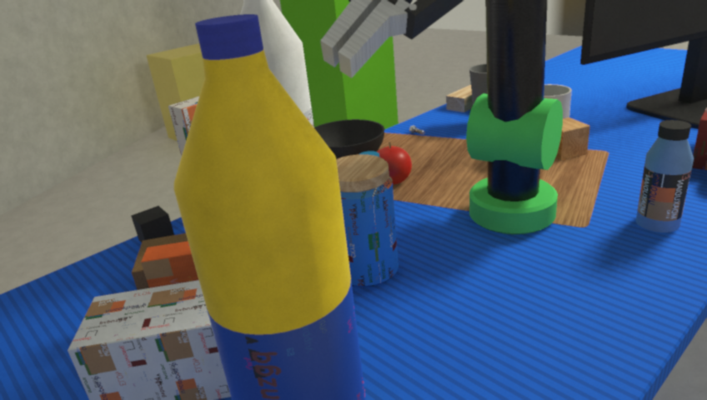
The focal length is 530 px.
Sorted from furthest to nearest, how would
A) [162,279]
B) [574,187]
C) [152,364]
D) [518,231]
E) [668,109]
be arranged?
[668,109] → [574,187] → [518,231] → [162,279] → [152,364]

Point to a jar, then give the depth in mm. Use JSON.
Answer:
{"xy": [368, 218], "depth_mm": 532}

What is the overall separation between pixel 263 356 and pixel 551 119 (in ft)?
1.448

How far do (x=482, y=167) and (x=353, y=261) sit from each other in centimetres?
35.5

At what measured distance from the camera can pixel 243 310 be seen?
279 mm

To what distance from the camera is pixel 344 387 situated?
0.323 meters

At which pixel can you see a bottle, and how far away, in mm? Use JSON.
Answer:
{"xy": [267, 228], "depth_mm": 256}

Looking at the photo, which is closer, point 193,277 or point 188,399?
point 188,399

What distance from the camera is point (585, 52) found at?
0.806 metres

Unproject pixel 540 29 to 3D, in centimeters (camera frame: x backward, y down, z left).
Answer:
(-54.9, -17.7, -19.4)

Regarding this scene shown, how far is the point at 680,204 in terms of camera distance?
59.8 centimetres

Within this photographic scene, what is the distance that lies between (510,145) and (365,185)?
0.190 metres

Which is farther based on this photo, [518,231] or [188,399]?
[518,231]

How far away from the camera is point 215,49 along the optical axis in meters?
0.246

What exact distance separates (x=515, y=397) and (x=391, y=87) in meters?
2.194

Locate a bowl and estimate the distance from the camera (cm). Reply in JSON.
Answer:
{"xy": [352, 136], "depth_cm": 94.4}

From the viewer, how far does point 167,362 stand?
42.7 cm

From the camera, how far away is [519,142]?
1.942ft

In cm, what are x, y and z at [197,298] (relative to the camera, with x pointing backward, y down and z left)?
(-45.2, 8.4, 13.3)

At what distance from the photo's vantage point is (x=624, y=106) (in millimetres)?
1013
